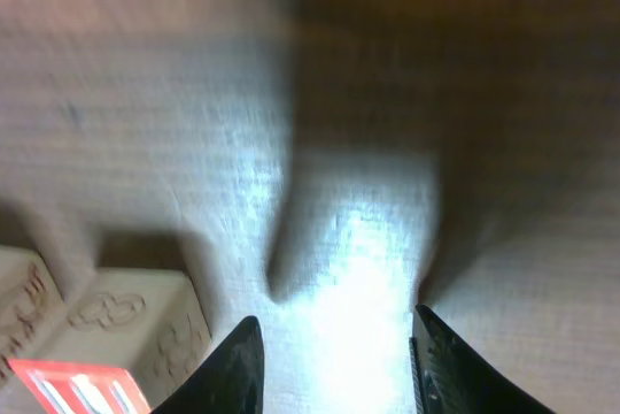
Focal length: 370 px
Does a push to the right in the image carry the askew cube near (121, 354) away from or toward the light-wood cube near (14, 311)?
Away from
To slide the light-wood cube near (14, 311) toward the askew cube near (121, 354), which way do I push it, right or left, from the camera's view?
Right
